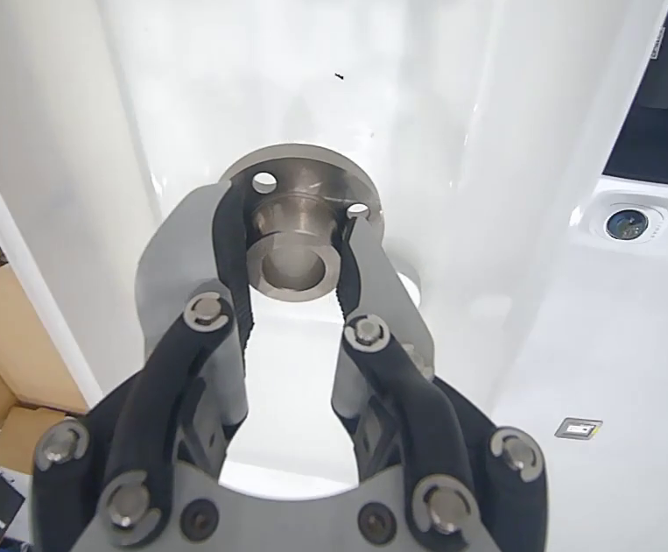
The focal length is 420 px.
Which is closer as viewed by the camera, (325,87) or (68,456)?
(68,456)

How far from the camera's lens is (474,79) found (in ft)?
0.60

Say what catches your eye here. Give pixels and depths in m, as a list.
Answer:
- metal flanged bushing (313,173): 0.120 m

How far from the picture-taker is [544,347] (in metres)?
1.30

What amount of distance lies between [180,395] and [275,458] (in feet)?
1.35

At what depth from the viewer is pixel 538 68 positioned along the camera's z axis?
17.6 cm

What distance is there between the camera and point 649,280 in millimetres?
1073

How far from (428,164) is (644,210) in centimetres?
50.9

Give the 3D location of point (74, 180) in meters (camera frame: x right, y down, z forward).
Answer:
(-0.162, -0.059, 0.240)

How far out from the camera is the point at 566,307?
1163 millimetres

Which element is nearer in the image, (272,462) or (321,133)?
(321,133)

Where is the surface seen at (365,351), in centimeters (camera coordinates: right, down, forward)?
(0.6, 1.6, 9.1)

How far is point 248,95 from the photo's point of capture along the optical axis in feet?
0.64

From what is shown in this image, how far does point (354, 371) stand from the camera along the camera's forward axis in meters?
0.09

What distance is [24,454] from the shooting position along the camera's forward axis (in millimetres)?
432

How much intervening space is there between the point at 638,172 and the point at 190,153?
57.2cm

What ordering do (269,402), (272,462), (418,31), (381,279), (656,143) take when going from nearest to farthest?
(381,279) < (418,31) < (269,402) < (272,462) < (656,143)

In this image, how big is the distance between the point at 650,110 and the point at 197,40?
62.2 centimetres
